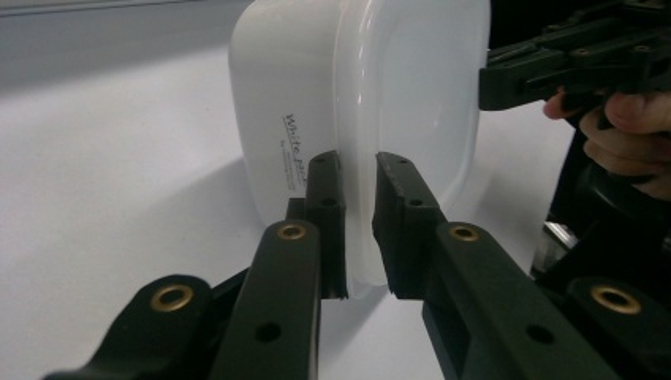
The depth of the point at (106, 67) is 0.175 meters.
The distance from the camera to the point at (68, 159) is 0.143 meters.
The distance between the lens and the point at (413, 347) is 0.174 meters.
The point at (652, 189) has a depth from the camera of 0.214 meters.
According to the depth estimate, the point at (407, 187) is 0.090 meters from the camera.
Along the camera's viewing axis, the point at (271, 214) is 0.166 meters out.
